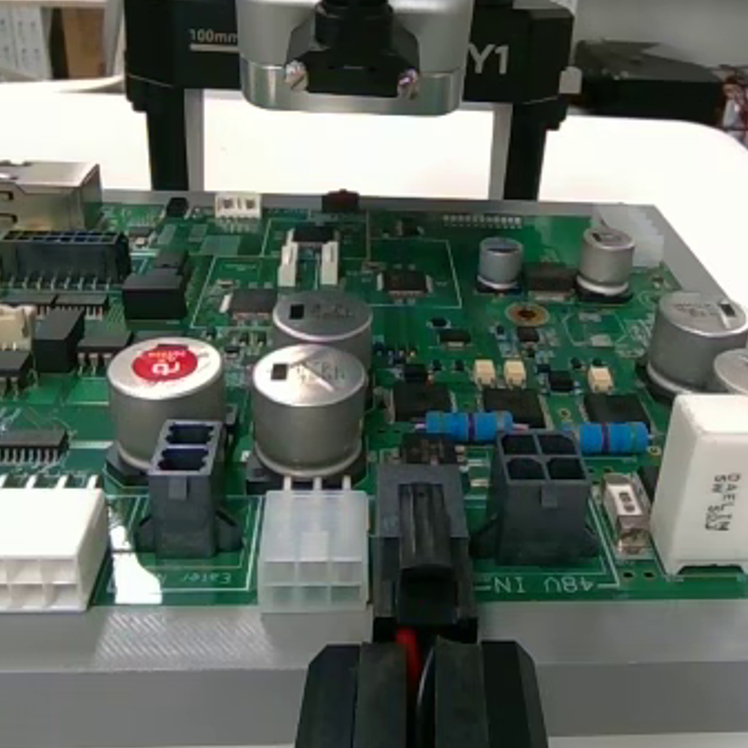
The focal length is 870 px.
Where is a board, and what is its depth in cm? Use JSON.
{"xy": [445, 251], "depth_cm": 22.2}
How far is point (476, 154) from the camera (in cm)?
74.5
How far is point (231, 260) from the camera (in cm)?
21.3
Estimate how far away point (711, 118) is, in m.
2.603
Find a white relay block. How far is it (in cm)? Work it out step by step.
Location: (722, 473)
Edge pixels: (704, 564), (738, 395)
Size in the image = √((738 - 704)² + (564 - 395)²) = 172 px
Physical size ≈ 2.4 cm
Depth = focal length · physical size / size in the image = 870 · 2.4 / 172 = 12.1 cm
